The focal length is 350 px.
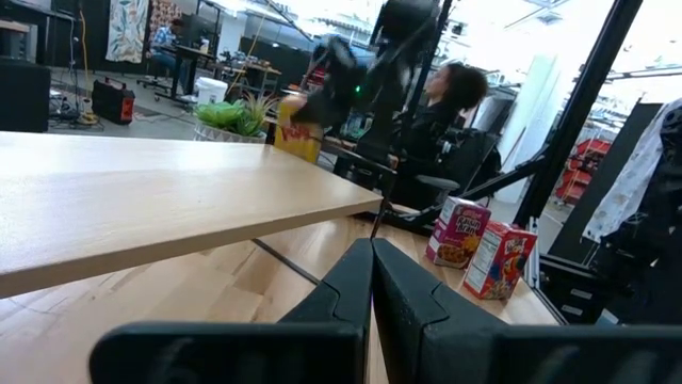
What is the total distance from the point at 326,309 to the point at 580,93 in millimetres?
789

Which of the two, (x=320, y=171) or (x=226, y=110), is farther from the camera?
(x=226, y=110)

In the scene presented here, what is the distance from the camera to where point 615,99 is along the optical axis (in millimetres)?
4194

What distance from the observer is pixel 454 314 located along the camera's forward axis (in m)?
0.061

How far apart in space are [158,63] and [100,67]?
916 millimetres

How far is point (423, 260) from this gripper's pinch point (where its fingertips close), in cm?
55.3

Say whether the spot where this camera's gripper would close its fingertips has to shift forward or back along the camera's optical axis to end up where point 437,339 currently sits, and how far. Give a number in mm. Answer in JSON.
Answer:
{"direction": "back", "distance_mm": 56}

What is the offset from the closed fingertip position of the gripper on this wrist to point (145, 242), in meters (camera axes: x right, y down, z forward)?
(-0.115, 0.006, 0.072)

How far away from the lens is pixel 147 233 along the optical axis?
0.190 m

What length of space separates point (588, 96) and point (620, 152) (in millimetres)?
3463

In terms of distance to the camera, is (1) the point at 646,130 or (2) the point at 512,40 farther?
(2) the point at 512,40

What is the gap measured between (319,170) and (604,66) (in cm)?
59.7

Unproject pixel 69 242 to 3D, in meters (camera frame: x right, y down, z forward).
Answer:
(-0.130, 0.023, 0.163)

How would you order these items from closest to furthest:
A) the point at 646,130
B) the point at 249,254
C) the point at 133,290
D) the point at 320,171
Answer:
the point at 133,290
the point at 320,171
the point at 249,254
the point at 646,130

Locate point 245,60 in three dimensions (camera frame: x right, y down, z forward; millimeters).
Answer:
(-1309, -1807, 4624)

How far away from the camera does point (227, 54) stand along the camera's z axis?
4.650 metres

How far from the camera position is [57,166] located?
0.766 ft

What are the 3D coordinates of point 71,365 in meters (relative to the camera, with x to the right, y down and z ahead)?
(-0.208, 0.131, 0.262)

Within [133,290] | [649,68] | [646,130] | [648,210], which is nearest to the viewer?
[133,290]

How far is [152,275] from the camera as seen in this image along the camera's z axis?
0.386 m

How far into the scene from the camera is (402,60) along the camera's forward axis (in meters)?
0.473

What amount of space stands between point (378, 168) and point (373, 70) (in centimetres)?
26.9

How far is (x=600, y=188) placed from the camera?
338.8 centimetres

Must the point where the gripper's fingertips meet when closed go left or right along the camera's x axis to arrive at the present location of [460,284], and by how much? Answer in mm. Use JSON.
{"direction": "right", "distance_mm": 191}

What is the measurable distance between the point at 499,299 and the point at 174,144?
21.18 inches

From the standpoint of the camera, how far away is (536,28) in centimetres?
417.5
